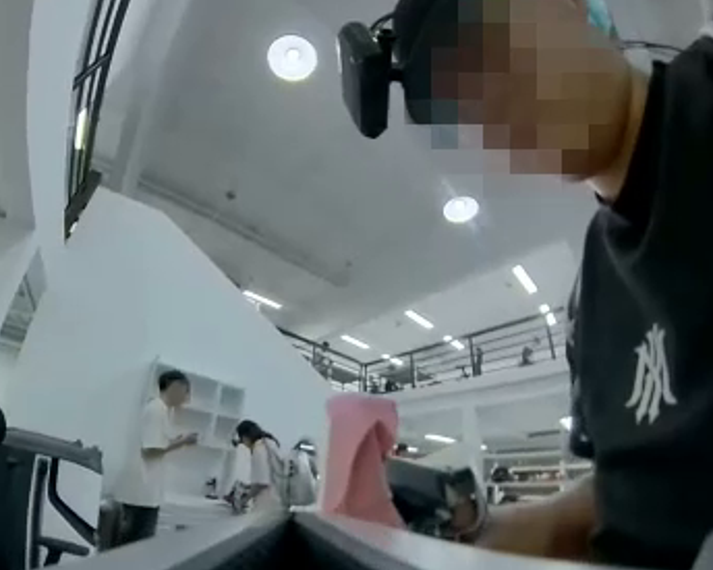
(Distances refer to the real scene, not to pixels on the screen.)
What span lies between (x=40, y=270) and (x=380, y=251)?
6117 millimetres

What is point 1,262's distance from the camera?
1.21 m

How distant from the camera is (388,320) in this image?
300.80 inches

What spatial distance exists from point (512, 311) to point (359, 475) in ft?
25.43

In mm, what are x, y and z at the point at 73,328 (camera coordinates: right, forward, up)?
(-2438, 2013, -268)

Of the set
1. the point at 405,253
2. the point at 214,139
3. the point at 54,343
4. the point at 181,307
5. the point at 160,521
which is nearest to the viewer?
the point at 160,521

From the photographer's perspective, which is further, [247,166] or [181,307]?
[247,166]

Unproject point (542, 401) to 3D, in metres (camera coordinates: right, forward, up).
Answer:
(2.929, 4.435, -1.635)

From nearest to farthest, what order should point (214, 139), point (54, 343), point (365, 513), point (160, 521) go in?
point (365, 513)
point (160, 521)
point (54, 343)
point (214, 139)

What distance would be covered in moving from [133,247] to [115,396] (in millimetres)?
1599

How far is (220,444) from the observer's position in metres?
2.50

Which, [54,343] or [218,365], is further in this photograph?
[218,365]

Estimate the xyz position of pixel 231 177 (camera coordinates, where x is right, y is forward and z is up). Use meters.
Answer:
(-2.270, 5.614, 2.125)

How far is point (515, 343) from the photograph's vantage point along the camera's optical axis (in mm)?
5347

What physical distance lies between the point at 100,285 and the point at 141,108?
102.21 inches

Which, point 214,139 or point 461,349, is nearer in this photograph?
point 214,139

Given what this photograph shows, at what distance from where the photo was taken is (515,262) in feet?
20.95

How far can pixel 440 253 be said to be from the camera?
22.396 feet

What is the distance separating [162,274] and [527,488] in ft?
18.33

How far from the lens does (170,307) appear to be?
9.186 feet

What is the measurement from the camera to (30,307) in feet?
7.75

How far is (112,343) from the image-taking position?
221.2 cm

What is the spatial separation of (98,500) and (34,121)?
195.7 cm
